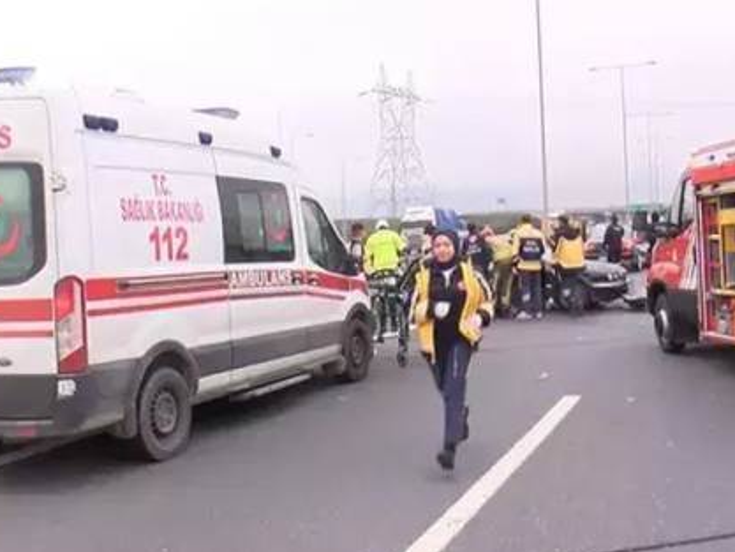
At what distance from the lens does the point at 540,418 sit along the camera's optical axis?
8.77 m

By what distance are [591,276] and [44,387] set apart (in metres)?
14.4

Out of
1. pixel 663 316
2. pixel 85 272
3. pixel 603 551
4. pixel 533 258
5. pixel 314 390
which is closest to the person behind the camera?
pixel 603 551

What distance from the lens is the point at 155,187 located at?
25.5 feet

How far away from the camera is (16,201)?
708cm

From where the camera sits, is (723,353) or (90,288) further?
(723,353)

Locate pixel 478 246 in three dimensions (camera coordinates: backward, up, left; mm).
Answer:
(-18453, 532, -1969)

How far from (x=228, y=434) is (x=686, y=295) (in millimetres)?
5916

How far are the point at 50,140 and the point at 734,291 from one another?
22.7 ft

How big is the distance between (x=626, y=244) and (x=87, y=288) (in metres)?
28.7

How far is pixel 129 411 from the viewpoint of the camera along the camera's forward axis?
289 inches

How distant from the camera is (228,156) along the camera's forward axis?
885 cm

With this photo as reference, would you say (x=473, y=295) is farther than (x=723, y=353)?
No

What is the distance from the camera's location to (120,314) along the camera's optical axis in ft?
23.9

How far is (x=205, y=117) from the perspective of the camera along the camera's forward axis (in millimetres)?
8674

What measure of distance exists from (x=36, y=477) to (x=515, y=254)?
1295 centimetres

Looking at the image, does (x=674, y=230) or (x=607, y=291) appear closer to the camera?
(x=674, y=230)

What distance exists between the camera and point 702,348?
13362mm

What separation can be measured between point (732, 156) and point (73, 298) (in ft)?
21.7

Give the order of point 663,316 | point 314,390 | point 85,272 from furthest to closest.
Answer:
point 663,316 > point 314,390 > point 85,272

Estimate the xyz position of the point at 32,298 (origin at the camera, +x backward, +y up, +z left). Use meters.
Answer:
(-6.95, -0.15, 2.15)

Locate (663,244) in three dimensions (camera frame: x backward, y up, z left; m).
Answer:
(-12.90, 0.40, -3.72)

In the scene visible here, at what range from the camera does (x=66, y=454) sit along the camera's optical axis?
26.6ft
